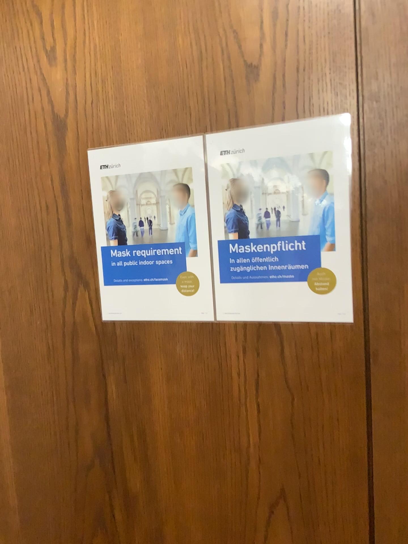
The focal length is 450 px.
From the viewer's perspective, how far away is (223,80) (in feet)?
2.26

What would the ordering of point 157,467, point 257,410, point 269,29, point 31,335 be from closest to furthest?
point 269,29, point 257,410, point 157,467, point 31,335

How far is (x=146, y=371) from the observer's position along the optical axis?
792mm

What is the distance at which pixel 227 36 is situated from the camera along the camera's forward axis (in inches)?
26.9

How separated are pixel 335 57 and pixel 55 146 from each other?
1.59 ft

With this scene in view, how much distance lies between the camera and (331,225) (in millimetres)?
656

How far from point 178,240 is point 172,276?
62 millimetres

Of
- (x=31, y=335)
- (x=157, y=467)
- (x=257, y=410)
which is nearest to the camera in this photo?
(x=257, y=410)

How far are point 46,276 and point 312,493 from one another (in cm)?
59

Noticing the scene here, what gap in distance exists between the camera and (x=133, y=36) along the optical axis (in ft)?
2.39

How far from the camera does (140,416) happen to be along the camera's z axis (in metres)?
0.81

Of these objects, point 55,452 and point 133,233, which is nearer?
point 133,233

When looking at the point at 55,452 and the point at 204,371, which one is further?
the point at 55,452

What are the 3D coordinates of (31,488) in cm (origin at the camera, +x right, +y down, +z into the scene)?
(-34, 45, 91)

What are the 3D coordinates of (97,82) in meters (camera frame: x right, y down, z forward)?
(-0.18, -0.31, 0.76)

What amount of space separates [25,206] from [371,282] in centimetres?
62

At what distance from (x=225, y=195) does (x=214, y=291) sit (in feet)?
0.51

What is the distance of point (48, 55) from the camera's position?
788 mm

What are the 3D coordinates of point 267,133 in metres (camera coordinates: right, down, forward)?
(0.10, -0.20, 0.67)

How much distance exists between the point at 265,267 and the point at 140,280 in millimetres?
219

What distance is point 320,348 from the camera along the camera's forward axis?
69 centimetres

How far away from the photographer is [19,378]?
2.91ft

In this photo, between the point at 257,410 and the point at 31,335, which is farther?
the point at 31,335
